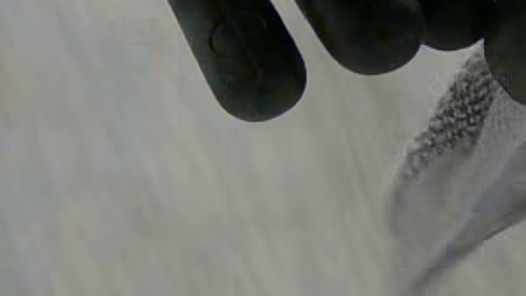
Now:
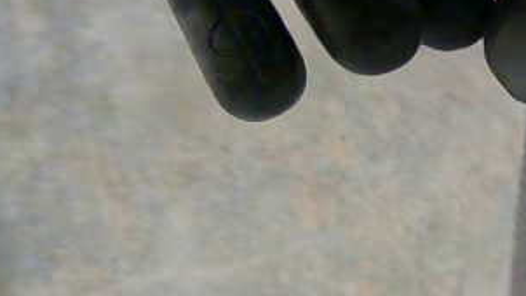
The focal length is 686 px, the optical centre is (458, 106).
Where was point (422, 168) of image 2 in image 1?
out of view
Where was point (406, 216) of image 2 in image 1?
out of view
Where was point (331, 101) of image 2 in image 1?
out of view
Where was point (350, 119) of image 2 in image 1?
out of view
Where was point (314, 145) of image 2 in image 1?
out of view
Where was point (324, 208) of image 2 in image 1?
out of view
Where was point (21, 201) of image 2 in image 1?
out of view
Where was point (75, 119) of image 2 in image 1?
out of view
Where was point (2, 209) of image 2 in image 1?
out of view
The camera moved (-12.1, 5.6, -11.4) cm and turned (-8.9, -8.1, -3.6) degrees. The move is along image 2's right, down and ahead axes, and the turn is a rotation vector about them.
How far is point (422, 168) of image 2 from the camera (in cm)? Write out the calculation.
In image 1: out of view, so can't triangulate
Estimated depth ≈ 64.0 cm
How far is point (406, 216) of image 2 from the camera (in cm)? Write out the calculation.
In image 1: out of view, so can't triangulate
Estimated depth ≈ 63.3 cm
